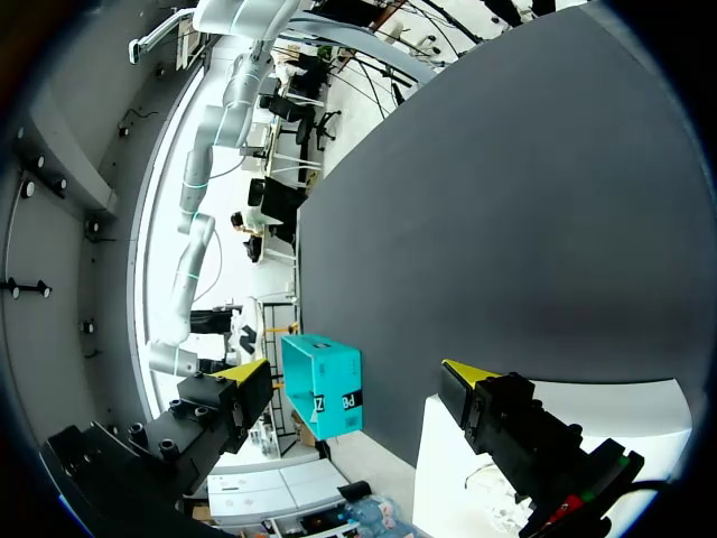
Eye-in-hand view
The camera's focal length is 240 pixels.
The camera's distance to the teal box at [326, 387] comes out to 62.8 cm.
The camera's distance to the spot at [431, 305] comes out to 46.5 cm.
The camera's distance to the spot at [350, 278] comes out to 76.3 cm.
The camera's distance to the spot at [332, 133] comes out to 289.3 cm.
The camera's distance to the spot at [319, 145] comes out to 320.0 cm.
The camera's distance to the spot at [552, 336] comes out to 24.5 cm.
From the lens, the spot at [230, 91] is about 48.9 cm away.
